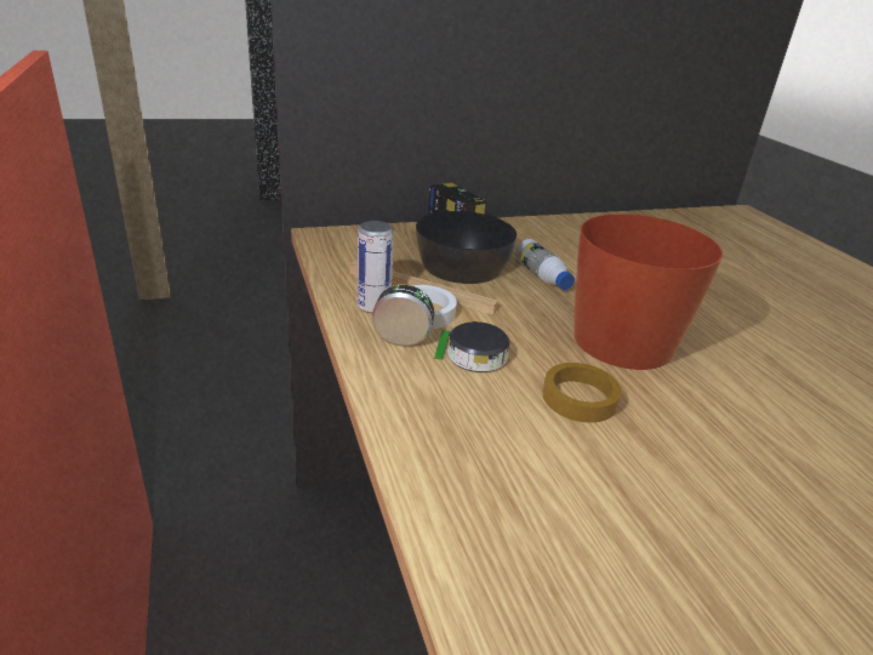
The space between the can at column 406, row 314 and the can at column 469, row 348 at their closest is 2.6 cm.
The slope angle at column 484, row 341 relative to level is 0 degrees.
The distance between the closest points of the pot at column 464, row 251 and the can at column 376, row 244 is 10.9 cm.
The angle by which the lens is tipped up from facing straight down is 59 degrees.
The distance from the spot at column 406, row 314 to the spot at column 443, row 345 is 7.5 cm.
